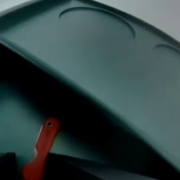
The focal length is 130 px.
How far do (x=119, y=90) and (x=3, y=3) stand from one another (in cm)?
40.0

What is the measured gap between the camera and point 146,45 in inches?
5.26

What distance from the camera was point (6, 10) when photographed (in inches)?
3.68

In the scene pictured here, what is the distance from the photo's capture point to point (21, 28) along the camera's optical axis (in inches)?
3.96

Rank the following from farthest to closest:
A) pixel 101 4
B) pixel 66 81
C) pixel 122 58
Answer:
pixel 101 4 > pixel 122 58 > pixel 66 81

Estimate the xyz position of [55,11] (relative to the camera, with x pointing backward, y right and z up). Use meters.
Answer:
(-0.131, -0.032, 0.089)

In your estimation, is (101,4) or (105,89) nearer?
(105,89)

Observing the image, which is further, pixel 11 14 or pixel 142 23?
pixel 142 23

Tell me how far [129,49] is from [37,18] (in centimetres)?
9.3

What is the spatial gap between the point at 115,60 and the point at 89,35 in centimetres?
3.4

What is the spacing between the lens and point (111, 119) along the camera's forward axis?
0.266ft

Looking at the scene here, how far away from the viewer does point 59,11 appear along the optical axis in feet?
0.437

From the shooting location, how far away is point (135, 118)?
0.273 feet

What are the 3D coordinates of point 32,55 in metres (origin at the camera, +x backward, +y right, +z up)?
(-0.086, -0.040, 0.026)

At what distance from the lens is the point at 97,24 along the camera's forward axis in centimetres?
13.4

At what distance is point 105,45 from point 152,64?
44 mm

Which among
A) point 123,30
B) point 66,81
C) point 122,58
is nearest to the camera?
point 66,81

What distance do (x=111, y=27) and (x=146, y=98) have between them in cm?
8.4

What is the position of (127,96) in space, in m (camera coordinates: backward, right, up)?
(-0.090, 0.024, -0.004)

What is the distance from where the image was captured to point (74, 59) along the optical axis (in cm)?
9.5

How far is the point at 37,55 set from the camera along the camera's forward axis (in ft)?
0.286

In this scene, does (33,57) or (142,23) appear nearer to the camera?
(33,57)

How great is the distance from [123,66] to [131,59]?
0.047 ft
